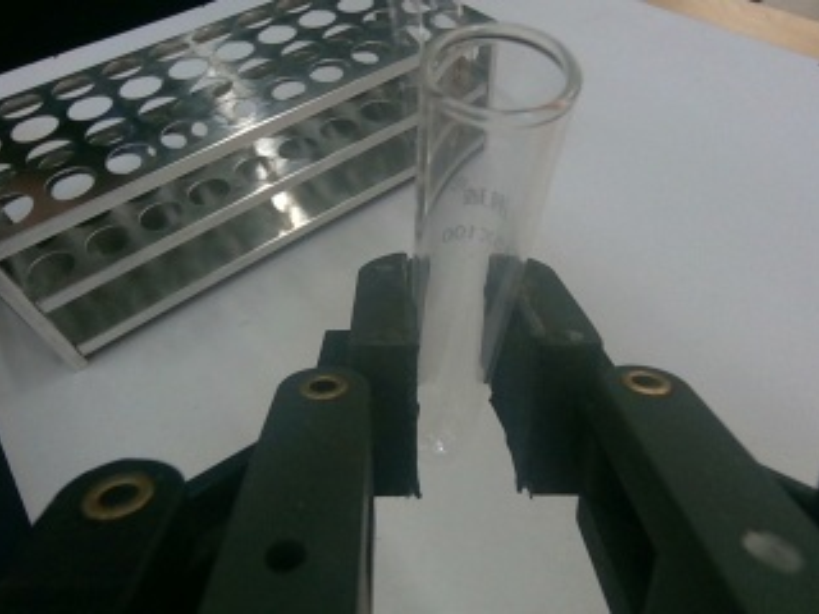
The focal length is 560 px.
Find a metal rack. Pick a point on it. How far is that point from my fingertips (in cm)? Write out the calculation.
Where the fingertips would meet: pixel (454, 349), depth ≈ 11.2 cm
Metal rack: pixel (142, 172), depth ≈ 20.8 cm
Forward = object depth - fingertip depth = 20.8 - 11.2 = 9.6 cm
Right of the fingertips ≈ -11.0 cm
Down from the fingertips ≈ -5.9 cm
Distance = sqrt(forward^2 + right^2 + down^2) = sqrt(9.6^2 + (-11.0)^2 + (-5.9)^2) = 15.7 cm
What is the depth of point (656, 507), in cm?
5.8
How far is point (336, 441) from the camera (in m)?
0.064
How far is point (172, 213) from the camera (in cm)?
23.8
